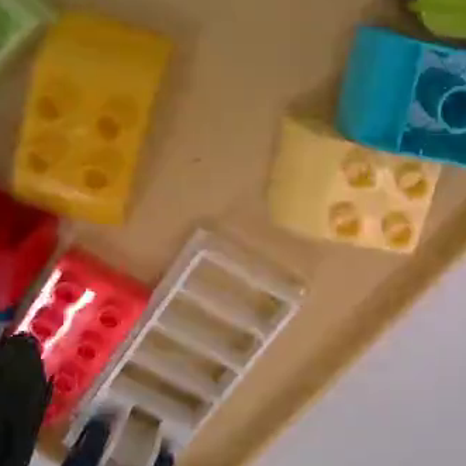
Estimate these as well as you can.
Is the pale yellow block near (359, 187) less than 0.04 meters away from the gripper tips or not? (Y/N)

N

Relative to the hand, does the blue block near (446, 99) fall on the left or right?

right

